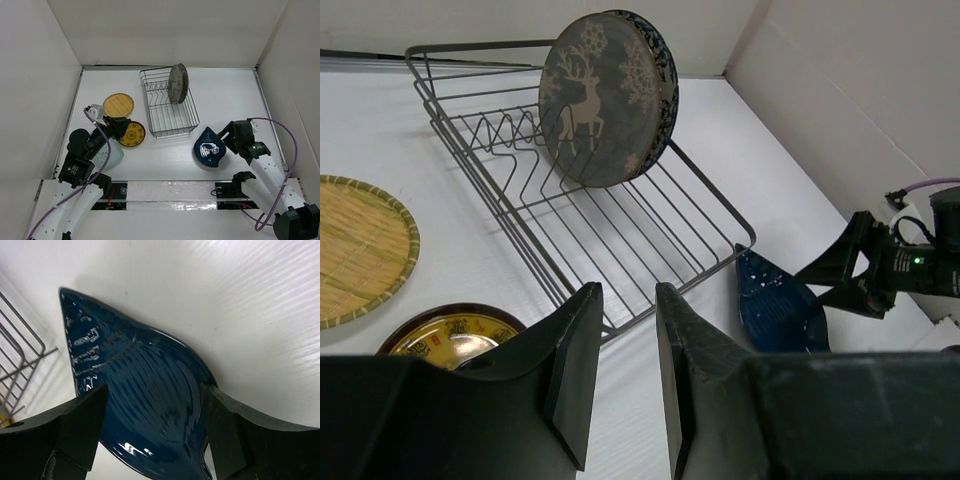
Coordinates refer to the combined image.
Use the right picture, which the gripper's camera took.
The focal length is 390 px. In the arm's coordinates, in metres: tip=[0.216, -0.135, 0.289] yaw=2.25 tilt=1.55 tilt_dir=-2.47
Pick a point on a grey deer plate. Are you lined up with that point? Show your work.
Grey deer plate: at (595, 101)
Spot straight below the gripper: (524, 440)
Offset right in the picture ≈ 0.005 m
Offset up in the picture ≈ 0.376 m
Picture right, in the arm's axes = (cos(yaw), sin(yaw)) = (cos(2.25), sin(2.25)) = (-0.628, 0.778)
Picture up, in the arm's axes = (-sin(yaw), cos(yaw)) = (-0.778, -0.628)
Move = offset right × picture right + offset up × picture up = 0.005 × (-0.628, 0.778) + 0.376 × (-0.778, -0.628) = (-0.296, -0.232) m
Goal = tip + move = (0.216, -0.135) + (-0.296, -0.232) = (-0.080, -0.367) m
Distance to move = √((-0.296)² + (-0.232)²) = 0.376 m
Lined up (within 0.02 m)? 0.376 ≥ 0.02, so no
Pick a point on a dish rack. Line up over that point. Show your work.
Dish rack: at (620, 235)
Spot straight below the gripper: (524, 440)
Offset right in the picture ≈ 0.083 m
Offset up in the picture ≈ 0.266 m
Picture right, in the arm's axes = (cos(yaw), sin(yaw)) = (cos(2.25), sin(2.25)) = (-0.628, 0.778)
Picture up, in the arm's axes = (-sin(yaw), cos(yaw)) = (-0.778, -0.628)
Move = offset right × picture right + offset up × picture up = 0.083 × (-0.628, 0.778) + 0.266 × (-0.778, -0.628) = (-0.259, -0.102) m
Goal = tip + move = (0.216, -0.135) + (-0.259, -0.102) = (-0.043, -0.237) m
Distance to move = √((-0.259)² + (-0.102)²) = 0.278 m
Lined up already (within 0.02 m)? 0.278 ≥ 0.02, so no
